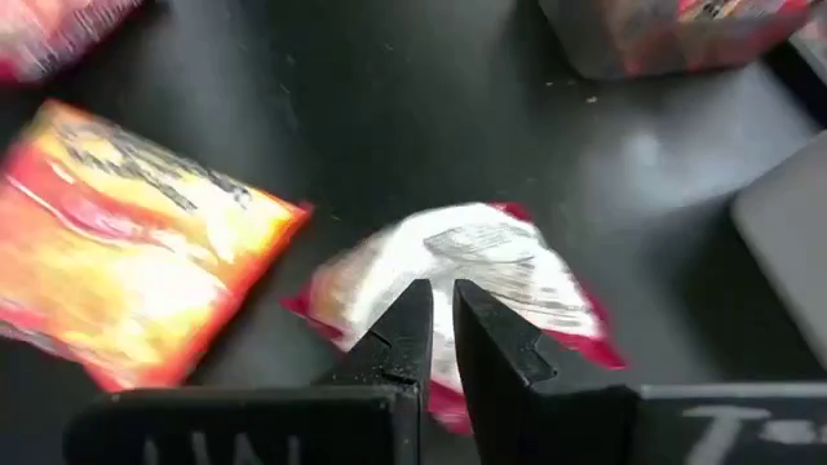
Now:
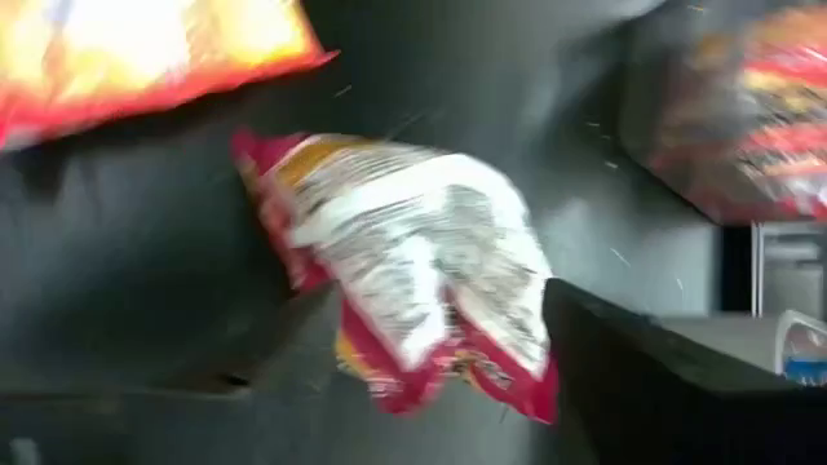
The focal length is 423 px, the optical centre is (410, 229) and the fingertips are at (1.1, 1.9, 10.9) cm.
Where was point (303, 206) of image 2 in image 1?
[341, 323]
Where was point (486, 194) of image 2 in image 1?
[456, 226]
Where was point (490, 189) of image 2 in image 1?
[461, 223]
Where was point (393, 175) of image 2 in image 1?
[375, 265]
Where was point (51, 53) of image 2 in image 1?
[149, 334]
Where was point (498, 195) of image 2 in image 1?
[470, 219]
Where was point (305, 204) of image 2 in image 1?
[341, 322]
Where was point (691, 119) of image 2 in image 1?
[631, 13]
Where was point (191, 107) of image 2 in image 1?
[250, 299]
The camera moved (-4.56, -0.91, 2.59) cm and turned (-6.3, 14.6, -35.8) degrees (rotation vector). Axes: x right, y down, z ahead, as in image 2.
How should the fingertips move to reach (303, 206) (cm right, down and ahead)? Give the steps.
Match in image 1: (341, 323)
Lens distortion: small
With the camera's turn undone = (341, 323) rotated by (6.3, -14.6, 35.8) degrees = (199, 187)
Parallax in x = 199 - 303 = -104 px
Pixels from centre = 199 - 410 = -211 px
Depth = (focal length * move right - pixels from centre * move ahead) / parallax = (423 * (-4.56) - (-211) * 2.59) / (-104) = (-1928.88 - (-546.49)) / (-104) = -1382.39 / (-104) = 13.3 cm
Right of the camera = (x - centre x) * depth / focal length = (303 - 410) * 13.3 / 423 = -3.4 cm
Down from the camera = (y - centre y) * depth / focal length = (206 - 229) * 13.3 / 423 = -0.7 cm
From the fingertips = (right, down, depth) - fingertips = (-3.4, -0.7, 13.3) - (1.1, 1.9, 10.9) = (-4.5, -2.6, 2.4) cm
Would the fingertips close on that exact spot? no
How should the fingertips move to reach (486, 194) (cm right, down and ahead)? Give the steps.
Match in image 1: (456, 226)
Lens distortion: small
With the camera's turn undone = (456, 226) rotated by (6.3, -14.6, 35.8) degrees = (362, 177)
Parallax in x = 362 - 486 = -124 px
Pixels from centre = 362 - 410 = -48 px
Depth = (focal length * move right - pixels from centre * move ahead) / parallax = (423 * (-4.56) - (-48) * 2.59) / (-124) = (-1928.88 - (-124.32)) / (-124) = -1804.56 / (-124) = 14.6 cm
Right of the camera = (x - centre x) * depth / focal length = (486 - 410) * 14.6 / 423 = 2.6 cm
Down from the camera = (y - centre y) * depth / focal length = (194 - 229) * 14.6 / 423 = -1.2 cm
From the fingertips = (right, down, depth) - fingertips = (2.6, -1.2, 14.6) - (1.1, 1.9, 10.9) = (1.5, -3.1, 3.7) cm
Would the fingertips close on that exact spot? no
